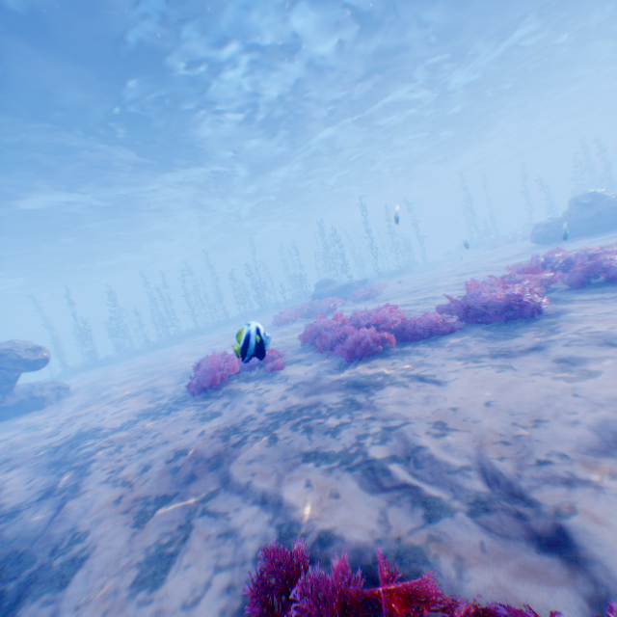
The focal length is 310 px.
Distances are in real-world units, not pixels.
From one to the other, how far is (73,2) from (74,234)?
81.9 feet

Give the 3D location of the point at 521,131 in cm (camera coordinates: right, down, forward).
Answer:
(2773, -2308, 4025)

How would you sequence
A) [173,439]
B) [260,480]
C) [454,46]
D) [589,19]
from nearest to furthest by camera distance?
[260,480] → [173,439] → [454,46] → [589,19]

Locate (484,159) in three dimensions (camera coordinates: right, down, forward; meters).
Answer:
(28.46, -24.10, 49.91)

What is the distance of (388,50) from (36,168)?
69.3 ft

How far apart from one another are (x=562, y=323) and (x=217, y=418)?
5.92 metres

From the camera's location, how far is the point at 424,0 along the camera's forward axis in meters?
14.2

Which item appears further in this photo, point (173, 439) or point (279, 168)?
point (279, 168)

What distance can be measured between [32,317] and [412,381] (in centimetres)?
9633

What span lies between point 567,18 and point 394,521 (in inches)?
1169

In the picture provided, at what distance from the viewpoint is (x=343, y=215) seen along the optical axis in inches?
2440

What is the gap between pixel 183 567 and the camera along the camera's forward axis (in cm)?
254

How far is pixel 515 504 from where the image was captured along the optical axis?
2.07 metres

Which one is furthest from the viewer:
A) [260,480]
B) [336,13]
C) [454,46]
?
[454,46]

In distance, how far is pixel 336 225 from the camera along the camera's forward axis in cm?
7150

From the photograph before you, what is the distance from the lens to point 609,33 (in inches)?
872

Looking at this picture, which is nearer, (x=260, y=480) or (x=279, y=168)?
(x=260, y=480)

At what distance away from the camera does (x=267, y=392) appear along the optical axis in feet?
19.5

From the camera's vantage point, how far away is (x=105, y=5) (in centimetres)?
1043

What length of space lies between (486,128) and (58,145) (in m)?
40.0

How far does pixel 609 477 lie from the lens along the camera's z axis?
2041 mm

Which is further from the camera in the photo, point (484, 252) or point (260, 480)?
point (484, 252)

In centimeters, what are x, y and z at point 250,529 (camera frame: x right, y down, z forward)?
(-50, 191, 267)
